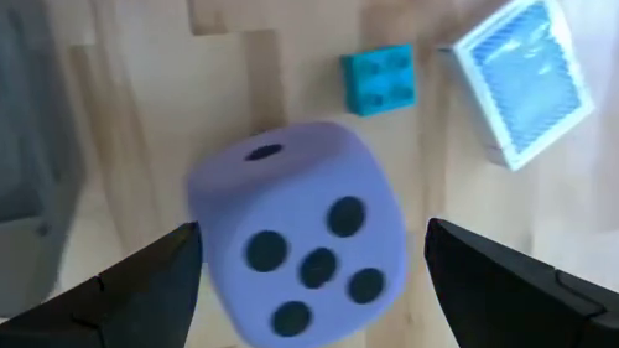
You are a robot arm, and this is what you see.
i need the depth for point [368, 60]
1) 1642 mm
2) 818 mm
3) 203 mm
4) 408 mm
3) 203 mm
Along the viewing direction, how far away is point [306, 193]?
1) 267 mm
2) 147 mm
2) 147 mm
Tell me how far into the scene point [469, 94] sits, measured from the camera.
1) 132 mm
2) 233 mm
2) 233 mm
